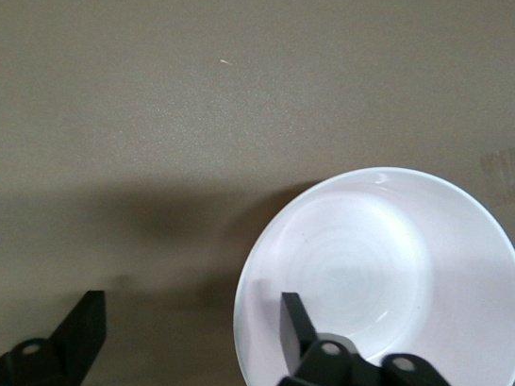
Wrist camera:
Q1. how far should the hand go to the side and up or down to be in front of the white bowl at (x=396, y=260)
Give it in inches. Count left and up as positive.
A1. -4.1, +0.5

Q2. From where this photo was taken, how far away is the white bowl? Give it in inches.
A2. 7.4

